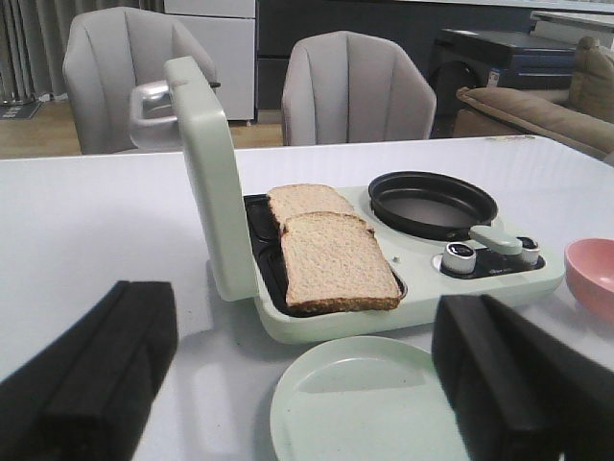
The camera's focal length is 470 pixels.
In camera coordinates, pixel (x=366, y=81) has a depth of 1456 mm.
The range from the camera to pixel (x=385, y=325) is 460 mm.
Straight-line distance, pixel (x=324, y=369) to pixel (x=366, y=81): 1166 mm.
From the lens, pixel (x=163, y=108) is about 451 mm away.
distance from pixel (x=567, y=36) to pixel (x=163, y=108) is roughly 2375 mm
